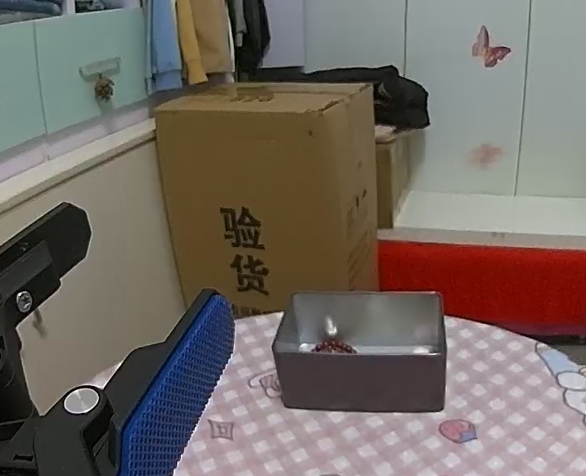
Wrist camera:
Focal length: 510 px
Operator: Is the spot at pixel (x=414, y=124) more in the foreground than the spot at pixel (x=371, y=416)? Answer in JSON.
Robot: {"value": false}
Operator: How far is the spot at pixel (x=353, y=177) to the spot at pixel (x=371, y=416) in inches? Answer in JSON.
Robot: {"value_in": 30.3}
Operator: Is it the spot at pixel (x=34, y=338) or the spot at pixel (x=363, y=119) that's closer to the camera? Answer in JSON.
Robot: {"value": "spot at pixel (x=34, y=338)"}
